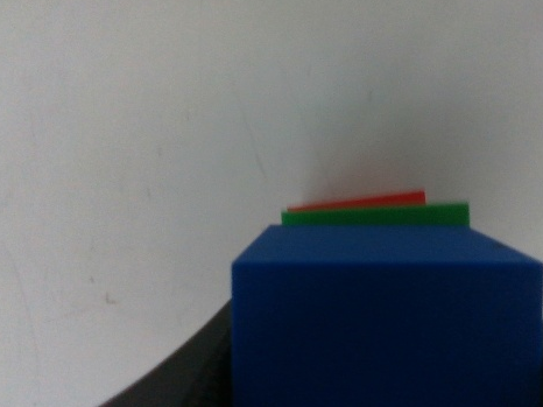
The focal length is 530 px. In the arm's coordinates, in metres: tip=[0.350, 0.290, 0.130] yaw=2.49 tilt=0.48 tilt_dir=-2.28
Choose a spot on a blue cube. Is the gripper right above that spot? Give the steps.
Blue cube: at (386, 318)
Spot straight below the gripper: (367, 346)
Error right in the image: about 0.003 m
Error up in the image: about 0.008 m
Image right, in the arm's axes = (cos(yaw), sin(yaw)) = (cos(2.49), sin(2.49)) = (-0.795, 0.606)
Image up, in the arm's axes = (-sin(yaw), cos(yaw)) = (-0.606, -0.795)
Move = error right * image right + error up * image up = 0.003 * (-0.795, 0.606) + 0.008 * (-0.606, -0.795) = (-0.007, -0.005) m
New position = tip + move = (0.350, 0.290) + (-0.007, -0.005) = (0.343, 0.285) m
Distance to move = sqrt((-0.007)^2 + (-0.005)^2) = 0.009 m
Lined up (within 0.02 m)? 0.009 < 0.02, so yes
